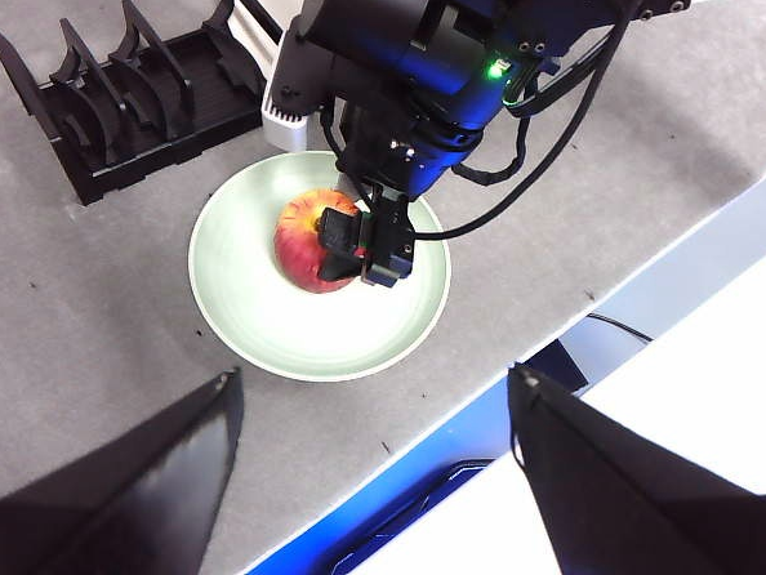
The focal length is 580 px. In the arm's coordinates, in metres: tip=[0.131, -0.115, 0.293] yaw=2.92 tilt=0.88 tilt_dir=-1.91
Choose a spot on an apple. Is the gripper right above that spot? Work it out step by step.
Apple: at (299, 253)
Going straight down, the gripper lands at: (314, 527)
Error right in the image ≈ -0.022 m
Error up in the image ≈ 0.165 m
Image right, in the arm's axes = (cos(yaw), sin(yaw)) = (cos(2.92), sin(2.92)) = (-0.976, 0.220)
Image up, in the arm's axes = (-sin(yaw), cos(yaw)) = (-0.220, -0.976)
Move = error right × image right + error up × image up = -0.022 × (-0.976, 0.220) + 0.165 × (-0.220, -0.976) = (-0.015, -0.166) m
Goal = tip + move = (0.131, -0.115) + (-0.015, -0.166) = (0.116, -0.281) m
Distance to move = √((-0.015)² + (-0.166)²) = 0.167 m
Lined up (within 0.02 m)? 0.167 ≥ 0.02, so no
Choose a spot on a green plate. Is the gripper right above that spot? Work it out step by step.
Green plate: at (348, 333)
Going straight down, the gripper lands at: (314, 527)
Error right in the image ≈ 0.018 m
Error up in the image ≈ 0.131 m
Image right, in the arm's axes = (cos(yaw), sin(yaw)) = (cos(2.92), sin(2.92)) = (-0.976, 0.220)
Image up, in the arm's axes = (-sin(yaw), cos(yaw)) = (-0.220, -0.976)
Move = error right × image right + error up × image up = 0.018 × (-0.976, 0.220) + 0.131 × (-0.220, -0.976) = (-0.046, -0.124) m
Goal = tip + move = (0.131, -0.115) + (-0.046, -0.124) = (0.085, -0.239) m
Distance to move = √((-0.046)² + (-0.124)²) = 0.132 m
Lined up (within 0.02 m)? 0.132 ≥ 0.02, so no
